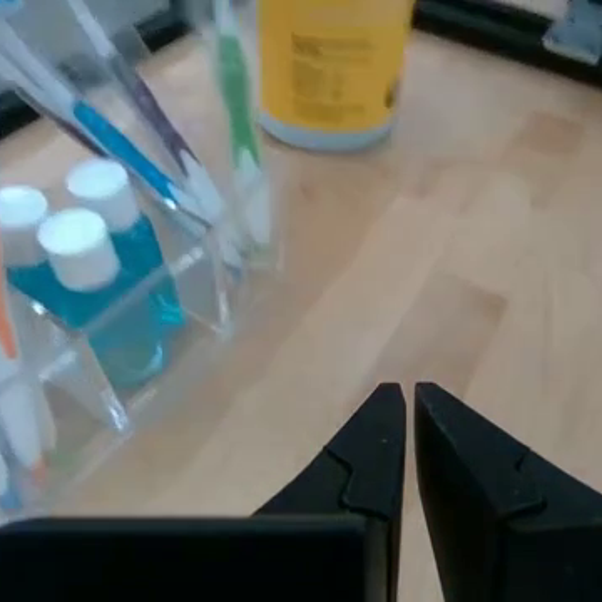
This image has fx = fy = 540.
The physical width of the white cap at (72, 233) comes out to 2.1cm.
